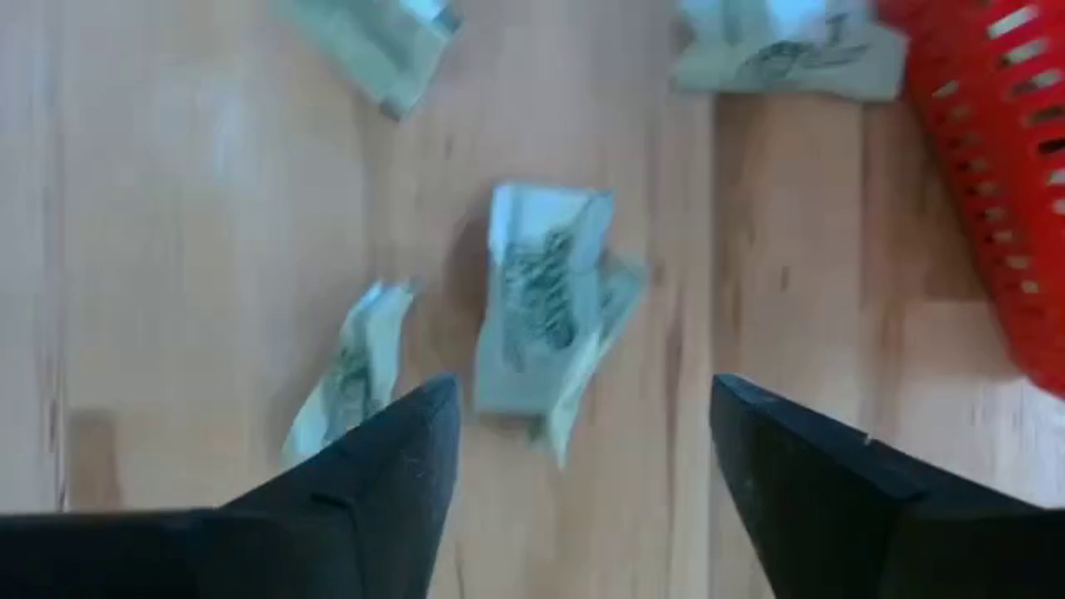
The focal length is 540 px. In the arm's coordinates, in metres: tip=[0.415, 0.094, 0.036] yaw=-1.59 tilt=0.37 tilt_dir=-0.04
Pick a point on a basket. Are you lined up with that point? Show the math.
Basket: at (999, 167)
Where the gripper would land: (580, 375)
Gap right in the picture ~ 0.102 m
Gap up in the picture ~ 0.053 m
Picture right, in the arm's axes = (cos(yaw), sin(yaw)) = (cos(-1.59), sin(-1.59)) = (-0.019, -1.000)
Picture up, in the arm's axes = (-sin(yaw), cos(yaw)) = (1.000, -0.019)
Move = gap right * picture right + gap up * picture up = 0.102 * (-0.019, -1.000) + 0.053 * (1.000, -0.019) = (0.051, -0.103) m
Target = tip + move = (0.415, 0.094) + (0.051, -0.103) = (0.466, -0.009) m
Length of the move = sqrt(0.051**2 + (-0.103)**2) = 0.115 m
Lined up (within 0.02 m)? 0.115 >= 0.02, so no
